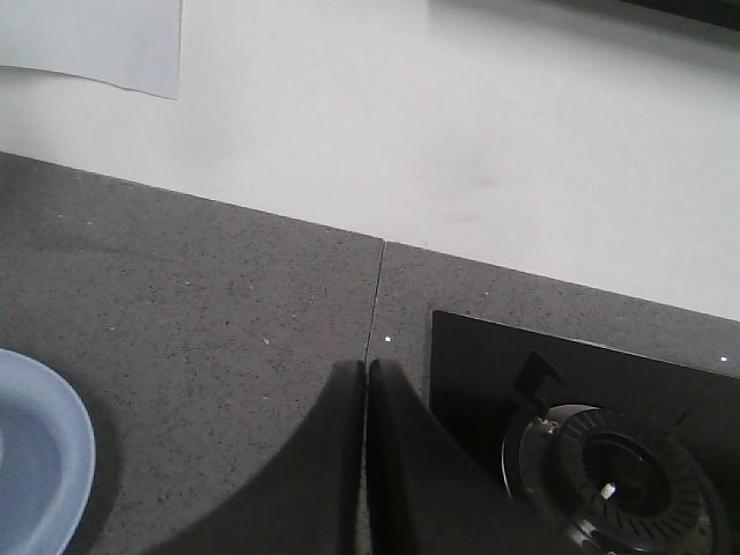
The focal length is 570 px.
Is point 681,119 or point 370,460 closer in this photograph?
point 370,460

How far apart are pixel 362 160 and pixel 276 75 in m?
0.118

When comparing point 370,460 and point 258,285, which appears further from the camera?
point 258,285

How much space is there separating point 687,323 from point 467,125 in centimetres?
33.6

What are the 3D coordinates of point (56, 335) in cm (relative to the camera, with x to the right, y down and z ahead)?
(-25.5, 6.3, 46.8)

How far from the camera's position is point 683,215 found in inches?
23.19

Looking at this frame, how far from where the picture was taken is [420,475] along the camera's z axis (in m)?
0.074

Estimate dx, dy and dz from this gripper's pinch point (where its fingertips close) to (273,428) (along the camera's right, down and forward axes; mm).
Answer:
(-75, 101, 320)

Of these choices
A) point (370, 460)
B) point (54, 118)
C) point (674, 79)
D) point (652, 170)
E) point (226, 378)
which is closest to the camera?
point (370, 460)

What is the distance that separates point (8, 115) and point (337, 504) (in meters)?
0.691

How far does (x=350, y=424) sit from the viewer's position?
0.088m

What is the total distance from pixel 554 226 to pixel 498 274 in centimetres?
8.0

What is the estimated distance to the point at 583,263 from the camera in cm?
64.1

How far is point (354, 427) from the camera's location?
8.8 centimetres

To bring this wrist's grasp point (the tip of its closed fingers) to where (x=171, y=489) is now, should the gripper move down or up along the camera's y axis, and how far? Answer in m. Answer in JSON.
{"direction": "down", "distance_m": 0.126}

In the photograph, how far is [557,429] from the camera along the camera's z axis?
18.19 inches

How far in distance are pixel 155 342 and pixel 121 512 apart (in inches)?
5.77

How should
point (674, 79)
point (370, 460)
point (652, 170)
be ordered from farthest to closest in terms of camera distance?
point (652, 170), point (674, 79), point (370, 460)

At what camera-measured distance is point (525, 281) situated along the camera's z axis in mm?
642

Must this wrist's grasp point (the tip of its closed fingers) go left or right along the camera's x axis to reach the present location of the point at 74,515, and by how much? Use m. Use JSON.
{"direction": "left", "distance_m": 0.177}

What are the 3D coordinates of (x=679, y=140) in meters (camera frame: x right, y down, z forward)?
(0.290, -0.111, 0.541)

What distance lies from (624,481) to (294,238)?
1.263 ft

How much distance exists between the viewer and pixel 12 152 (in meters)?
0.642

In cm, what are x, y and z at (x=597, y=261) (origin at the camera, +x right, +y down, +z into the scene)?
(25.1, 0.4, 63.7)

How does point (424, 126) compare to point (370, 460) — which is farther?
point (424, 126)

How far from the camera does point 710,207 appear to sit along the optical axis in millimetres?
580

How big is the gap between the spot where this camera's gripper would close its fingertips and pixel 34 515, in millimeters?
333
